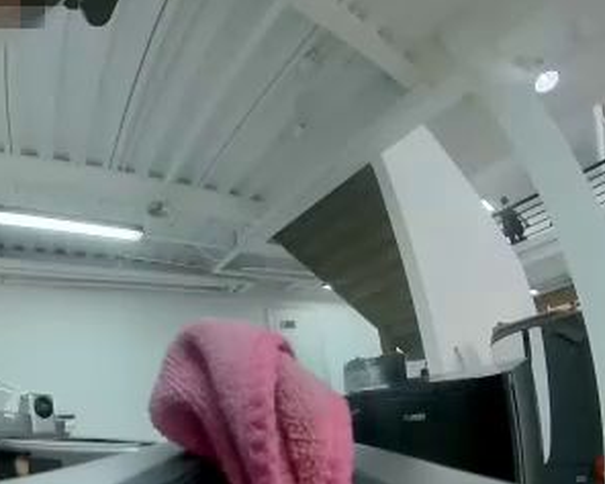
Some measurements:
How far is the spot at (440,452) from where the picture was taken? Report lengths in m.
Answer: Around 0.57 metres.
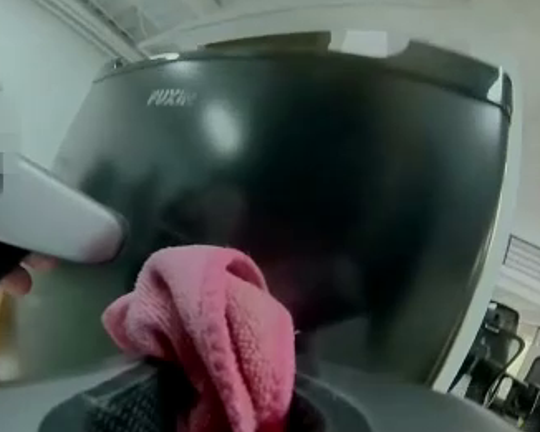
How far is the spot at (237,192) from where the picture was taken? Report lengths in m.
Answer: Around 0.13 metres.
